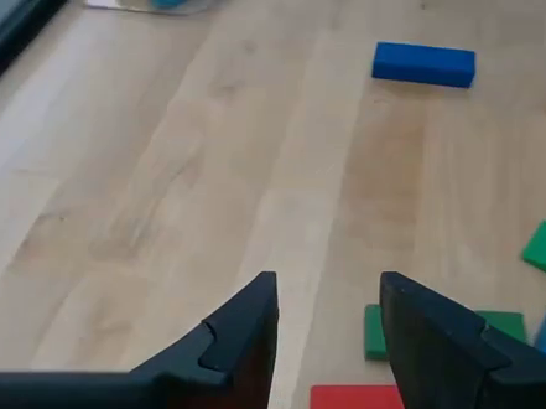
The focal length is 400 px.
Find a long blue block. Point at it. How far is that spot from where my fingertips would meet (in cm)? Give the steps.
Where the fingertips would meet: pixel (326, 297), depth ≈ 11.0 cm
Long blue block: pixel (407, 62), depth ≈ 28.6 cm
Forward = object depth − fingertip depth = 28.6 − 11.0 = 17.6 cm
Right of the fingertips ≈ 7.5 cm
Down from the fingertips ≈ -13.6 cm
Straight-line distance = √(forward² + right² + down²) = √(17.6² + 7.5² + (-13.6)²) = 23.5 cm
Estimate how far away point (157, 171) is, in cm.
26.9
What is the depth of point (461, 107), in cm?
27.9
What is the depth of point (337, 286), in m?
0.22
